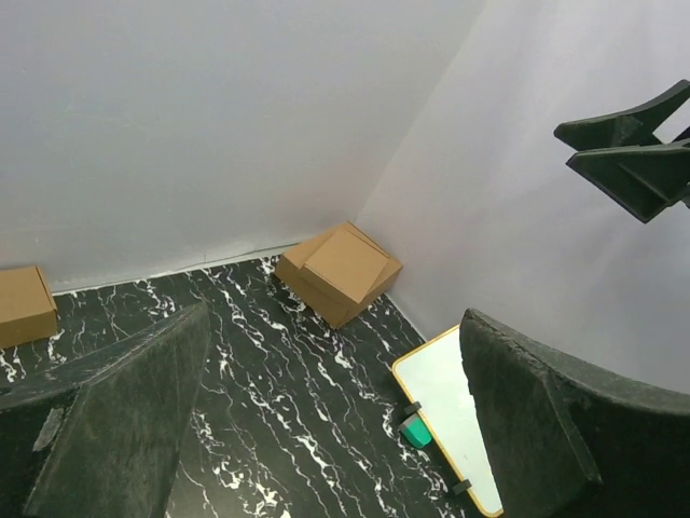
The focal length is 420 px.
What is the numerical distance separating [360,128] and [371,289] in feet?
1.102

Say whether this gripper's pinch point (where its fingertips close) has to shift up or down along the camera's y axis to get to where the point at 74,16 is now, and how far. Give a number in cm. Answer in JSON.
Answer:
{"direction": "up", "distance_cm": 28.8}

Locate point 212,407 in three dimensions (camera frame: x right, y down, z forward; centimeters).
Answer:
(-18.8, 22.0, 63.8)

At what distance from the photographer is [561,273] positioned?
2.566ft

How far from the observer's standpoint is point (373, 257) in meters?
0.946

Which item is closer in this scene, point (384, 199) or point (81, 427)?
point (81, 427)

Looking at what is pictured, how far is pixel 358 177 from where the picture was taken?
3.311 ft

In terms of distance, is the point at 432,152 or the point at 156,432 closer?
the point at 156,432

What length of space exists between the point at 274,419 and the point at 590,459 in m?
0.649

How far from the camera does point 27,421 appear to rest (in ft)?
0.206

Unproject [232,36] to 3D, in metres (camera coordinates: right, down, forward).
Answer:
(-0.147, -0.315, 0.586)

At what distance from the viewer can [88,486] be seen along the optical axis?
0.257 ft

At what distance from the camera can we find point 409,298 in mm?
1040

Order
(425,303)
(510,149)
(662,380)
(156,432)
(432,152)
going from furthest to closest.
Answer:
(425,303)
(432,152)
(510,149)
(662,380)
(156,432)

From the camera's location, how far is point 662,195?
345mm

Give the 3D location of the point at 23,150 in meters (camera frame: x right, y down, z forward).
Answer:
(-0.389, -0.138, 0.518)

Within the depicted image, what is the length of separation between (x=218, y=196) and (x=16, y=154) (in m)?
0.314

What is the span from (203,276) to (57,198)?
292 millimetres

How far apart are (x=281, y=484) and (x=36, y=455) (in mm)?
607

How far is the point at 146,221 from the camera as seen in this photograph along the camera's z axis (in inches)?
27.91

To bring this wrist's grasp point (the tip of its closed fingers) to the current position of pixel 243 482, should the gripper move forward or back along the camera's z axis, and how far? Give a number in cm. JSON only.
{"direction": "forward", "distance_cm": 42.9}

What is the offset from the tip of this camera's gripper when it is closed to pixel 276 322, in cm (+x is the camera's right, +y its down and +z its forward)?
(-11.5, 9.7, 66.5)

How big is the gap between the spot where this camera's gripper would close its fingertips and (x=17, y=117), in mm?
540

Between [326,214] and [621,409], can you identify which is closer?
[621,409]

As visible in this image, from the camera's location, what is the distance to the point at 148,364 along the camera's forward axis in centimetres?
10.2

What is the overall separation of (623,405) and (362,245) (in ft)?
2.942

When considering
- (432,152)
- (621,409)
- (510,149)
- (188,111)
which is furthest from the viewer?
(432,152)
